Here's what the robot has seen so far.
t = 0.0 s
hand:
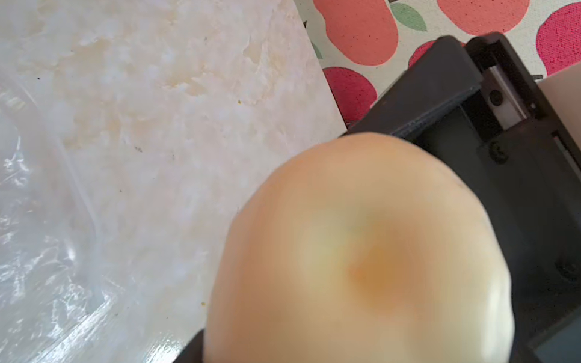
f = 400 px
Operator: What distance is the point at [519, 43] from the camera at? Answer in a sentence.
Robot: It's about 54.0 cm away.
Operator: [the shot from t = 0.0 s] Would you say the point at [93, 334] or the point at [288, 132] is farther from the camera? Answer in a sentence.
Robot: The more distant is the point at [288, 132].
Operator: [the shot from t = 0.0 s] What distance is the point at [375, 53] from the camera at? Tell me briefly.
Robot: 65.8 cm from the camera.
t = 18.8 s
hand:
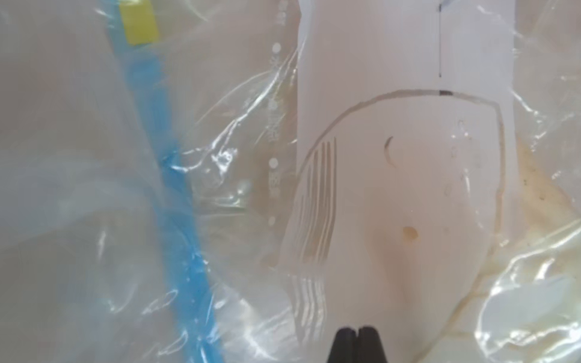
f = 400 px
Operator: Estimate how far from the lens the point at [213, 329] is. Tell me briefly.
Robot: Close to 16.2 cm.
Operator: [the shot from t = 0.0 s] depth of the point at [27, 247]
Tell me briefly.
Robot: Looks like 32.4 cm.
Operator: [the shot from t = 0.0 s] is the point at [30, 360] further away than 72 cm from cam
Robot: No.
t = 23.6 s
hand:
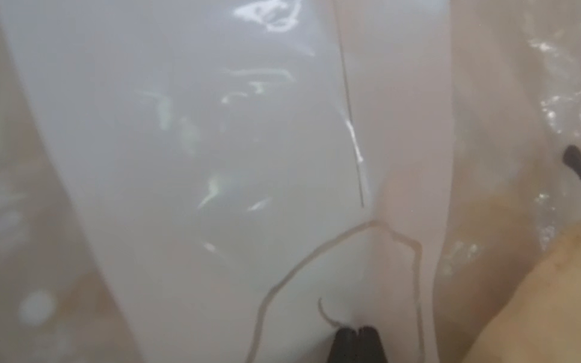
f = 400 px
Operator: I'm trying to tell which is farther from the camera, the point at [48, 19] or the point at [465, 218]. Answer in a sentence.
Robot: The point at [465, 218], it's more distant.
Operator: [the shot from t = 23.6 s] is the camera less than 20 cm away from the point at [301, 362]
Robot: Yes.
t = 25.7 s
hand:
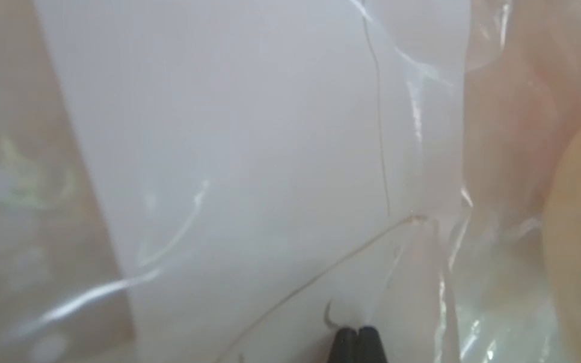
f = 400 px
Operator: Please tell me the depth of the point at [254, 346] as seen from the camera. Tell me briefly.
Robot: About 9.6 cm from the camera.
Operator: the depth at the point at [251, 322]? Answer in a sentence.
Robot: That's 9.6 cm.
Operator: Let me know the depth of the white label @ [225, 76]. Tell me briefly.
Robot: Roughly 7.8 cm.
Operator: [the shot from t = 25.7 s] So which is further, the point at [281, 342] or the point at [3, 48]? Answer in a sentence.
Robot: The point at [281, 342] is further.
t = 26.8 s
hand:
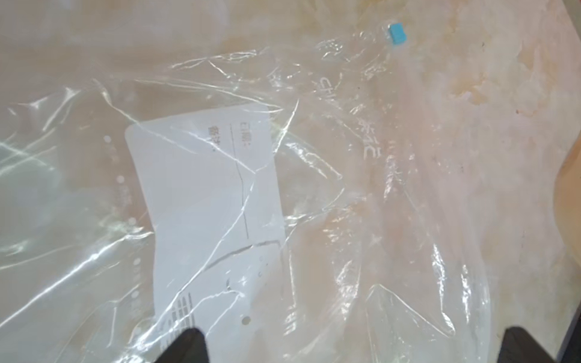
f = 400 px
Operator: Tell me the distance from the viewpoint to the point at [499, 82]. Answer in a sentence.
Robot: The camera is 38.7 cm from the point at [499, 82].
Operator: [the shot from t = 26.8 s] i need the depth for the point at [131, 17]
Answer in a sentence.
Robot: It's roughly 24.3 cm from the lens.
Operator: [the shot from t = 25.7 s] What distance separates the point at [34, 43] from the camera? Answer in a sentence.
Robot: That's 6.8 cm.
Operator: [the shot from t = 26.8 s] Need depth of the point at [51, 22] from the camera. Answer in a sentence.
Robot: That's 22.7 cm.
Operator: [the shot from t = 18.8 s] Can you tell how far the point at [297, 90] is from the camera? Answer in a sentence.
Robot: I'd say 14.9 cm.
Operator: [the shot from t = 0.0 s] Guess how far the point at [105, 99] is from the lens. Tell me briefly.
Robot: Roughly 36.9 cm from the viewpoint.
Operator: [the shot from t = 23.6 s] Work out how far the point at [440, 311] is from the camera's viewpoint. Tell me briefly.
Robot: Close to 10.7 cm.
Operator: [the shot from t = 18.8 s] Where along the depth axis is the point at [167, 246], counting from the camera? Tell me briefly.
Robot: About 15.4 cm.
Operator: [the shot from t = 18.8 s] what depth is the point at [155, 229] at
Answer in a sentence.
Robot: It's about 15.2 cm away.
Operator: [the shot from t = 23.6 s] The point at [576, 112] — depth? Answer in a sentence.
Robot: That's 10.0 cm.
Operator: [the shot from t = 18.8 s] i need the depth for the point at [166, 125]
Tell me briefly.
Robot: About 14.5 cm from the camera.
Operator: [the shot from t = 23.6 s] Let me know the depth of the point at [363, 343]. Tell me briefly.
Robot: Somewhere near 9.0 cm.
